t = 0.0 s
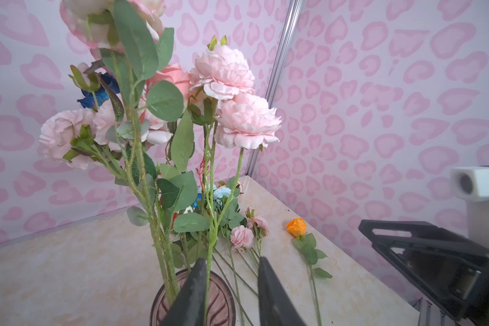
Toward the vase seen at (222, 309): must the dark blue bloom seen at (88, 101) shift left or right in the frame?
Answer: right
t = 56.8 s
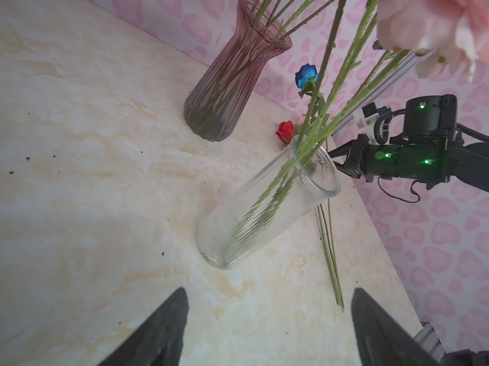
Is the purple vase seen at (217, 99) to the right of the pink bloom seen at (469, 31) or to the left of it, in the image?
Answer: left
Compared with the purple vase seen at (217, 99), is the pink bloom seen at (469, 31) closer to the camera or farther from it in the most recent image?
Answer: closer
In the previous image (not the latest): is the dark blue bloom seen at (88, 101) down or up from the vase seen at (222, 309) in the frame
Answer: up
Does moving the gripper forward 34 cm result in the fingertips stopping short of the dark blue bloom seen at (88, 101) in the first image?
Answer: No.
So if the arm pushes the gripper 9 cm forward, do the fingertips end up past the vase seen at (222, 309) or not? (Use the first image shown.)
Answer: Yes.
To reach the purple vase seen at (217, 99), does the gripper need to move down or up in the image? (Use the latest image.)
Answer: up
